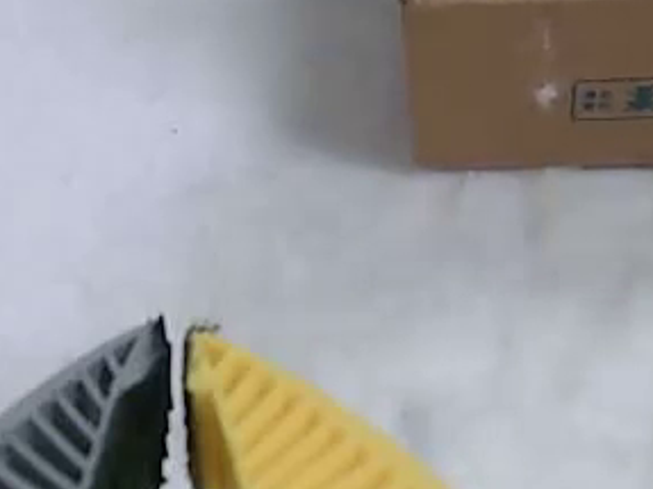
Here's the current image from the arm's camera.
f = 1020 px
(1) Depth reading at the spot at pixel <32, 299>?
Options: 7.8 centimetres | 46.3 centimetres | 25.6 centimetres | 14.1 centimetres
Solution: 25.6 centimetres
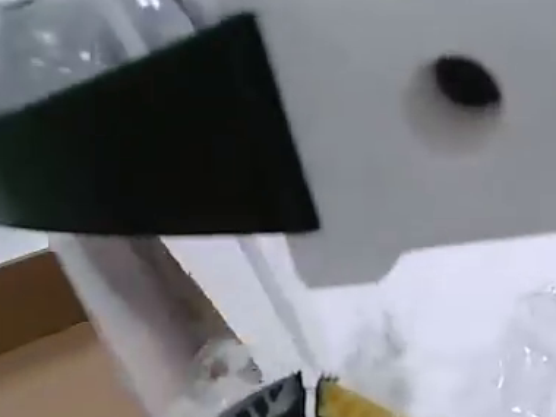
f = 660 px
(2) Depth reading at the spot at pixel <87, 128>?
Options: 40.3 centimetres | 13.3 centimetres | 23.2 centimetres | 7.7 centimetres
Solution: 7.7 centimetres
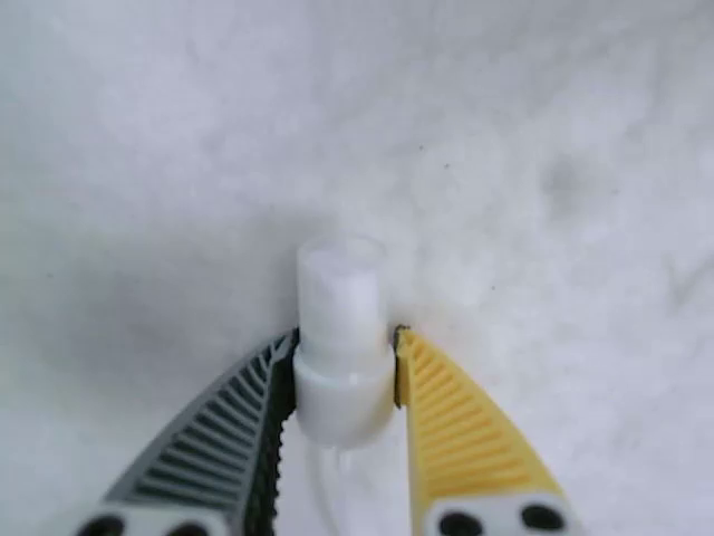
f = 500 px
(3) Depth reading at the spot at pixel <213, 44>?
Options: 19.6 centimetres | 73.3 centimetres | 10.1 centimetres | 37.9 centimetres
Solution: 10.1 centimetres
